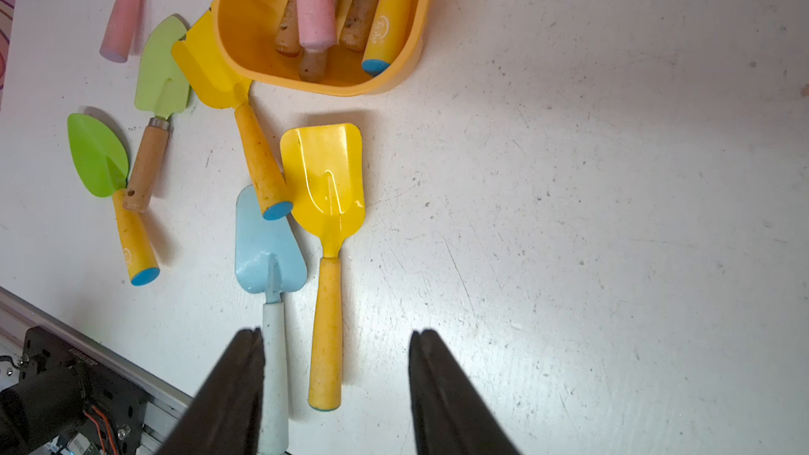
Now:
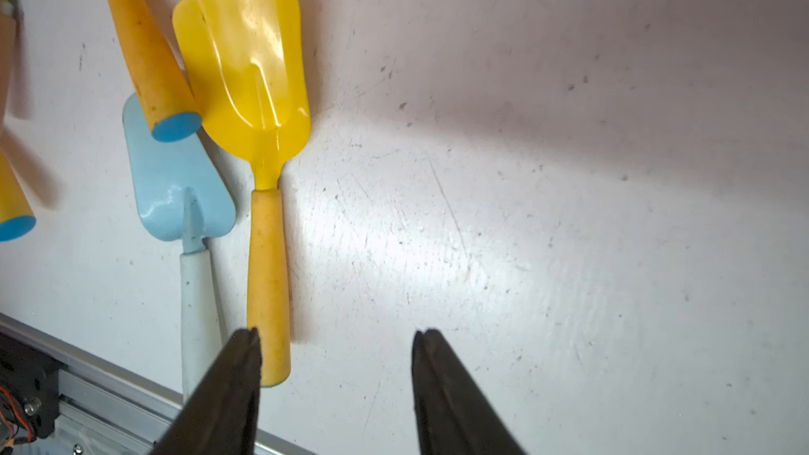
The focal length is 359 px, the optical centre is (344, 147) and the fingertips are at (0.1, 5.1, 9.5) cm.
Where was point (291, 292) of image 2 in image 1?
[344, 340]
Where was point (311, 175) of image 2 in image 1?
[362, 249]
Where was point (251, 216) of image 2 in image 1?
[319, 276]
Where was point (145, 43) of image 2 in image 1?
[262, 156]
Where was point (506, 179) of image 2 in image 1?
[500, 259]
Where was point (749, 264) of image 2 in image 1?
[677, 332]
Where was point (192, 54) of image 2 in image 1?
[289, 164]
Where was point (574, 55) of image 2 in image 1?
[539, 177]
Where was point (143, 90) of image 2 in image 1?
[260, 186]
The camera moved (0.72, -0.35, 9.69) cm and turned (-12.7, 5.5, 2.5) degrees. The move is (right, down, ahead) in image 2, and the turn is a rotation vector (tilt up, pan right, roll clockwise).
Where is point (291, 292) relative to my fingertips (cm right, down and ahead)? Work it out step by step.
In image 1: (344, 340)
Lens distortion: small, but non-square pixels can throw off triangulation
Estimated depth ≈ 22.4 cm
Right of the camera ≈ -3.3 cm
Down from the camera ≈ 8.4 cm
From the fingertips = (right, down, depth) − fingertips = (-3.3, 8.4, 22.4) − (0.1, 5.1, 9.5) = (-3.4, 3.3, 12.9) cm
Between the fingers? no
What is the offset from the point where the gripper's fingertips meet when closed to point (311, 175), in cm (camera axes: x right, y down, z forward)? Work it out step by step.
In image 1: (362, 249)
Lens distortion: small
Without the rotation = (362, 249) rotated by (12.7, -5.5, -2.5) degrees = (330, 167)
Shift in x = 330 − 311 = 19 px
Pixels from centre = 330 − 344 = -14 px
Depth = (focal length × move right − pixels from centre × move ahead) ÷ shift = (359 × 0.72 − (-14) × 9.69) ÷ 19 = (258.48 − (-135.66)) ÷ 19 = 394.14 ÷ 19 = 20.7 cm
Right of the camera = (x − centre x) × depth ÷ focal length = (311 − 344) × 20.7 ÷ 359 = -1.9 cm
Down from the camera = (y − centre y) × depth ÷ focal length = (175 − 147) × 20.7 ÷ 359 = 1.6 cm
From the fingertips = (right, down, depth) − fingertips = (-1.9, 1.6, 20.7) − (0.1, 5.1, 9.5) = (-2.0, -3.5, 11.2) cm
Between the fingers? no
